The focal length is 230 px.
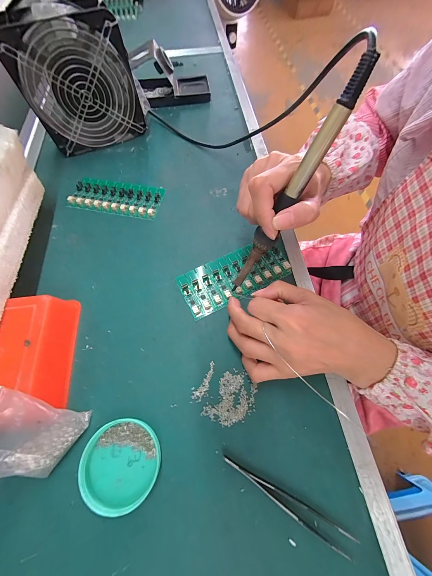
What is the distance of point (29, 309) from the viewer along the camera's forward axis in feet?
0.749

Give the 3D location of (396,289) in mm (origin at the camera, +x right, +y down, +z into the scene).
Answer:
(191, 2, 240)

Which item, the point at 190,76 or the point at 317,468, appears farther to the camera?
the point at 190,76

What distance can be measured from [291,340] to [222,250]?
0.156m

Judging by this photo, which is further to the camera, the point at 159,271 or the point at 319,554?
the point at 159,271

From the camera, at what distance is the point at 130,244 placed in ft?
1.028

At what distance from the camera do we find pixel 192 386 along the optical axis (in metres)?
0.233

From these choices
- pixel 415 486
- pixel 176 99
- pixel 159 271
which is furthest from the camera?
pixel 415 486

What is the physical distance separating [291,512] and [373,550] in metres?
0.067

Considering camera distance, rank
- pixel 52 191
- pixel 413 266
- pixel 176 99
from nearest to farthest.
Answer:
pixel 413 266 → pixel 52 191 → pixel 176 99

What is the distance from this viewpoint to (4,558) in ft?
0.601

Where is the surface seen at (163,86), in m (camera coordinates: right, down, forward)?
(-0.106, -0.410, 0.461)

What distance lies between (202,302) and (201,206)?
0.508 ft

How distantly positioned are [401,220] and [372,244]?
0.159ft

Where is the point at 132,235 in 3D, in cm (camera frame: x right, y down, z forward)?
(-11.8, -7.4, 31.9)

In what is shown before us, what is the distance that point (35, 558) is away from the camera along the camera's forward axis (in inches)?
7.26

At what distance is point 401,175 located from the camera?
0.248m

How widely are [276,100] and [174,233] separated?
2.076m

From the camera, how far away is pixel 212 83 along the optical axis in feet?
1.519

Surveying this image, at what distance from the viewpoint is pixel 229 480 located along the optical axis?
201 millimetres

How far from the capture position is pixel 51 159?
15.14 inches

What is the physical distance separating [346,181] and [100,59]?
1.175 feet

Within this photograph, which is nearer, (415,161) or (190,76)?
(415,161)
